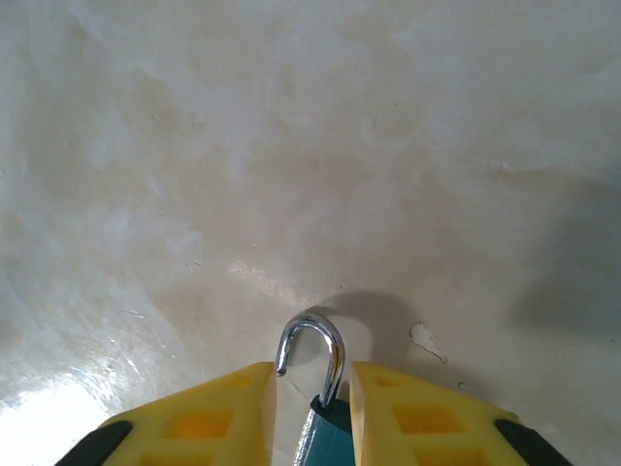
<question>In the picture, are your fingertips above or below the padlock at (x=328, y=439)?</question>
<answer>above</answer>
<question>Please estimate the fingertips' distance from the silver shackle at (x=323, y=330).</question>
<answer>1.7 cm</answer>
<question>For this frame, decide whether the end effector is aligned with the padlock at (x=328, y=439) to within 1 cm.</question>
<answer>no</answer>
